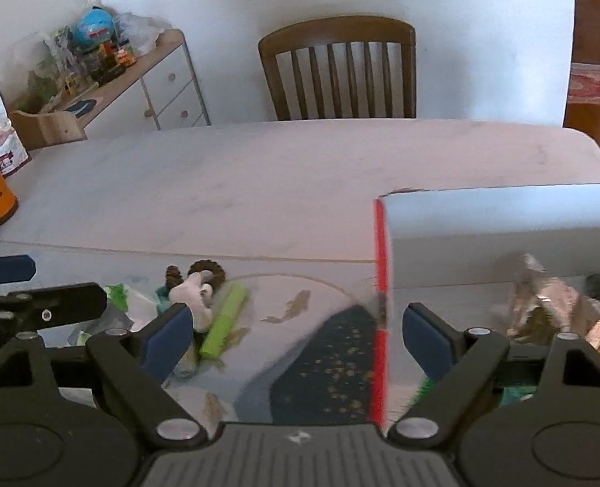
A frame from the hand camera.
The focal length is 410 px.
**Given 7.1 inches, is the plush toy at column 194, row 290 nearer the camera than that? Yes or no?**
No

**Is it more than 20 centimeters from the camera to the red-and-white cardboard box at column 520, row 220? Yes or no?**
Yes

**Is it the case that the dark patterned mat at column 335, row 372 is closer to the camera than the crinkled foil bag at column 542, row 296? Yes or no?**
No

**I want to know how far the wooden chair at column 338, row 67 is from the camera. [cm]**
113.7 centimeters.

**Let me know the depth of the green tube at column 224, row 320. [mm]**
Estimated at 370 millimeters.

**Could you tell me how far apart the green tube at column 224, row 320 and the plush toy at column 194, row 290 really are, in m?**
~0.039 meters

